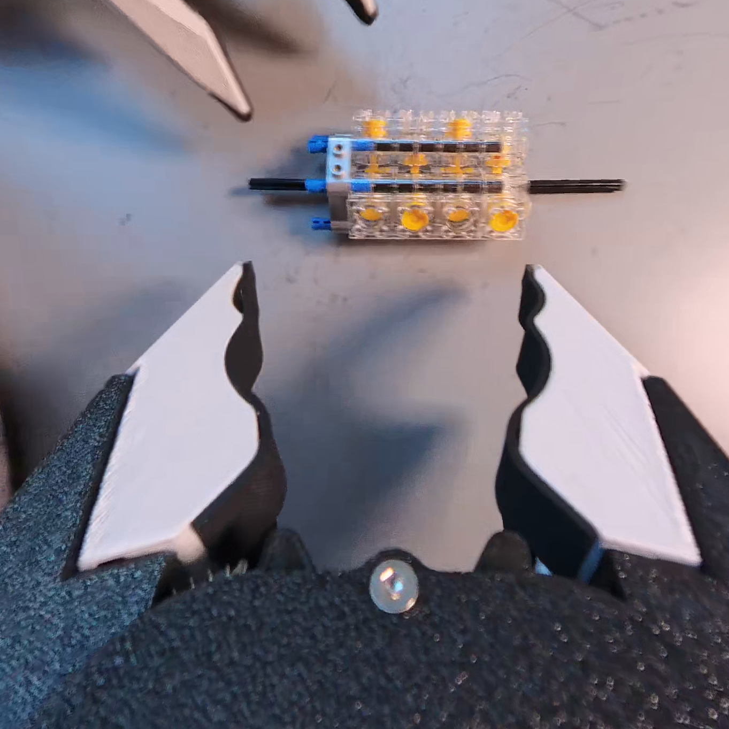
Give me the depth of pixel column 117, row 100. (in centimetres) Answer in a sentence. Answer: The camera is separated from pixel column 117, row 100 by 19 centimetres.
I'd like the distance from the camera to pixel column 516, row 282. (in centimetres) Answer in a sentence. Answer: The z-distance from the camera to pixel column 516, row 282 is 17 centimetres.
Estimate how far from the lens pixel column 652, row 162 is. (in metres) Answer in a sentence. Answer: Along the camera's viewing axis, pixel column 652, row 162 is 0.16 metres out.
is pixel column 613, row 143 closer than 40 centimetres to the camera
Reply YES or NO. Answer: YES.
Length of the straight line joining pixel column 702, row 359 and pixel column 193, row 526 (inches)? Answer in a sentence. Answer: The segment joining pixel column 702, row 359 and pixel column 193, row 526 has a length of 7 inches.
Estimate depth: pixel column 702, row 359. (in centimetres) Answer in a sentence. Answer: From where the picture was taken, pixel column 702, row 359 is about 16 centimetres away.
